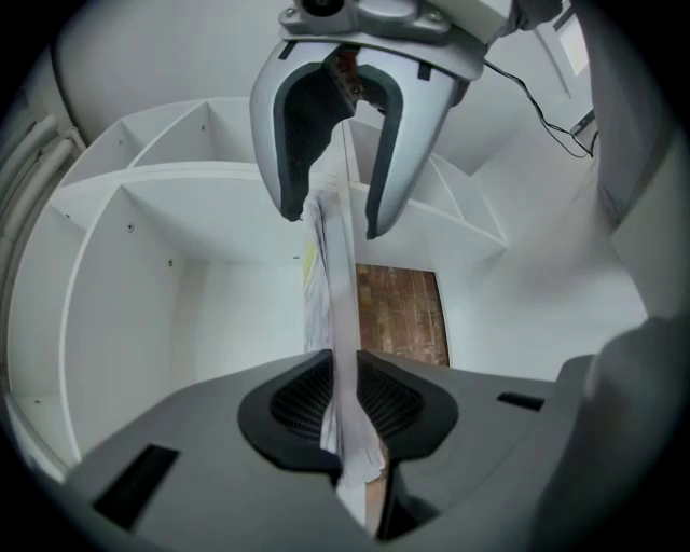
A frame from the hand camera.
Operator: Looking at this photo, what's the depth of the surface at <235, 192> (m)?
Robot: Maybe 0.16 m.
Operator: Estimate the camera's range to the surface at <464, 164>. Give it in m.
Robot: 0.48 m, roughly.
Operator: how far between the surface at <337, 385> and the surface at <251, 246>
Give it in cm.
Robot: 28 cm
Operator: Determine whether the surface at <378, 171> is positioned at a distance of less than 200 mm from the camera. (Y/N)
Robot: Y.
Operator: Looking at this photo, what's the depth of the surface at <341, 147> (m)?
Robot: It's 0.22 m away.
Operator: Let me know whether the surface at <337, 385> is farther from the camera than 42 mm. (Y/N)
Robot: Y.
